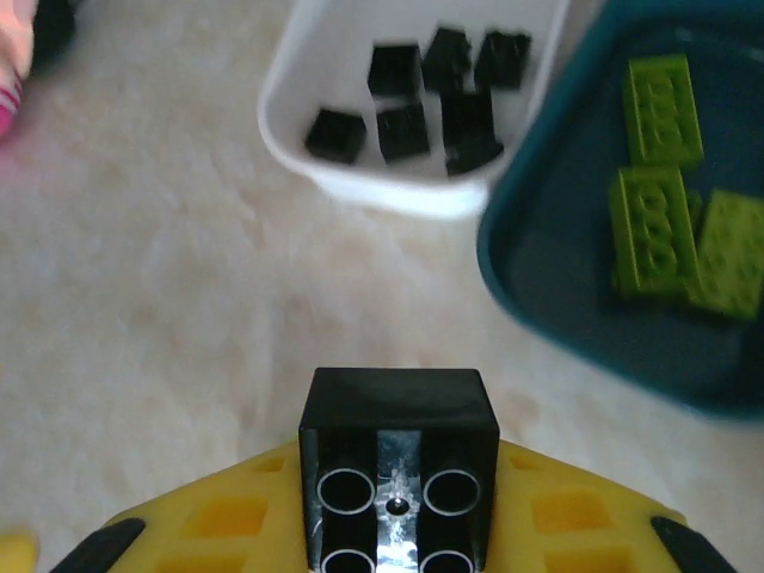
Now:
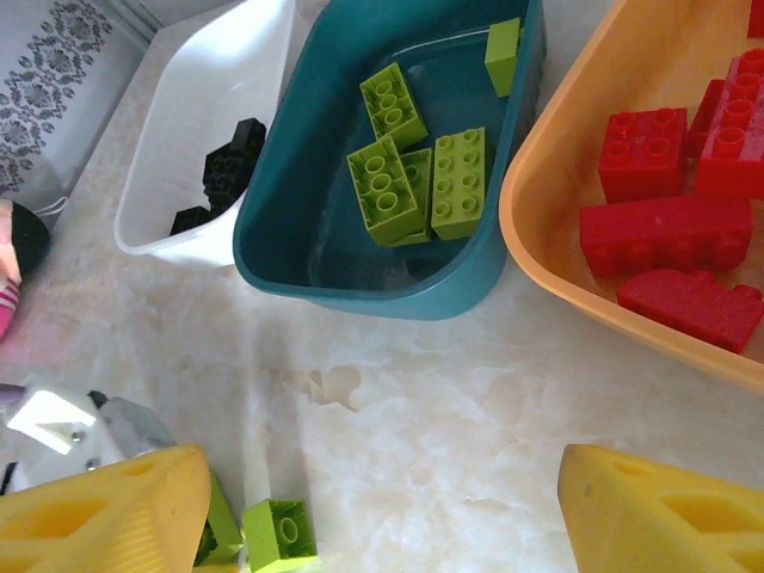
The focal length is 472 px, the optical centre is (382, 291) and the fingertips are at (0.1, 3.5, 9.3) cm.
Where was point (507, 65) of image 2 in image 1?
out of view
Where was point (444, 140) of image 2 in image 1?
[733, 202]
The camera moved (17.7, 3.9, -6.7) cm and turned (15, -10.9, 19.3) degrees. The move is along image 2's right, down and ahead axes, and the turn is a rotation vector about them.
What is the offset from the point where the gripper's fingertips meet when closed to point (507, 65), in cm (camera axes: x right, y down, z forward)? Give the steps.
Same point in image 1: out of view, so can't triangulate
Depth ~ 28.4 cm
Right of the camera ~ 7.7 cm
Down from the camera ~ -13.8 cm
From the fingertips = (right, down, depth) - fingertips = (7.7, -13.8, 28.4) - (0.1, 3.5, 9.3) = (7.6, -17.3, 19.1) cm
Between the fingers? no
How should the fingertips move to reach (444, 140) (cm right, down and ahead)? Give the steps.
Same point in image 1: (733, 202)
Lens distortion: small
Without the rotation = (733, 202) rotated by (-15, 10.9, -19.3) degrees = (834, 180)
Shift in x = 834 - 444 = 390 px
Pixels from centre = 834 - 382 = 452 px
Depth = (focal length * move right - pixels from centre * move ahead) / shift = (472 * 17.7 - 452 * (-6.7)) / 390 = (8354.4 - (-3028.4)) / 390 = 11382.8 / 390 = 29.2 cm
Right of the camera = (x - centre x) * depth / focal length = (444 - 382) * 29.2 / 472 = 3.8 cm
Down from the camera = (y - centre y) * depth / focal length = (140 - 291) * 29.2 / 472 = -9.3 cm
From the fingertips = (right, down, depth) - fingertips = (3.8, -9.3, 29.2) - (0.1, 3.5, 9.3) = (3.7, -12.8, 19.9) cm
Between the fingers? no
